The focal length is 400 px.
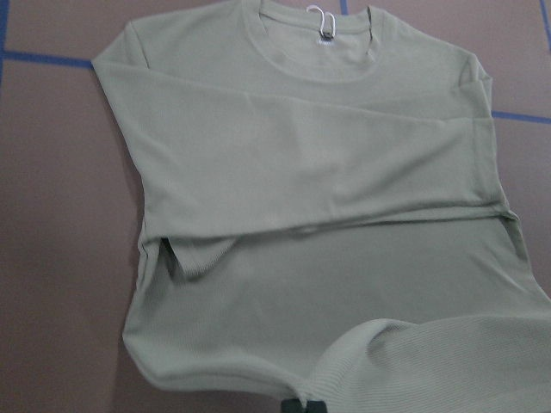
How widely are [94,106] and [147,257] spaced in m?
0.169

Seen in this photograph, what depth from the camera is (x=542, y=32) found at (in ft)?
2.231

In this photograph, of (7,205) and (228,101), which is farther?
(228,101)

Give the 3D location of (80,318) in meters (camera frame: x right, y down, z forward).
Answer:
(-0.182, 0.103, 0.373)

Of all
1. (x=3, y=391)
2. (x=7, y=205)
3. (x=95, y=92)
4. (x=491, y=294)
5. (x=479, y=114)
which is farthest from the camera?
(x=479, y=114)

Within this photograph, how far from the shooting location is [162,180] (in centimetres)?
42.4

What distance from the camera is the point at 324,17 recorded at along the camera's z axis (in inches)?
20.94

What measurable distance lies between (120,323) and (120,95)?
237mm

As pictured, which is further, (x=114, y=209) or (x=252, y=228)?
(x=252, y=228)

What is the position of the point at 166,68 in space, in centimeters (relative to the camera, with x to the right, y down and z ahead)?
(-12.3, -15.8, 45.1)

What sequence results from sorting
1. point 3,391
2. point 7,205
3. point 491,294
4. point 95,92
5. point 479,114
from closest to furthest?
point 3,391, point 7,205, point 95,92, point 491,294, point 479,114

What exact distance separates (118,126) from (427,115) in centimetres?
39.9

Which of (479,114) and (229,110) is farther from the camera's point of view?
(479,114)

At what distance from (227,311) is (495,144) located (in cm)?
45.1

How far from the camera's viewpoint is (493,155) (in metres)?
0.577

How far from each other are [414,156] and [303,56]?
195 mm

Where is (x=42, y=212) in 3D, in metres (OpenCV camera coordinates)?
(-0.223, 0.004, 0.383)

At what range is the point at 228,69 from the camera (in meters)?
0.472

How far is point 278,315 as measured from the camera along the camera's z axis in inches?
16.85

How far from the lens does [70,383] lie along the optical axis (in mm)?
360

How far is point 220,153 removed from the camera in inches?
17.71

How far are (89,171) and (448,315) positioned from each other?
1.463ft

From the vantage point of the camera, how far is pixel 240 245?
1.417 feet
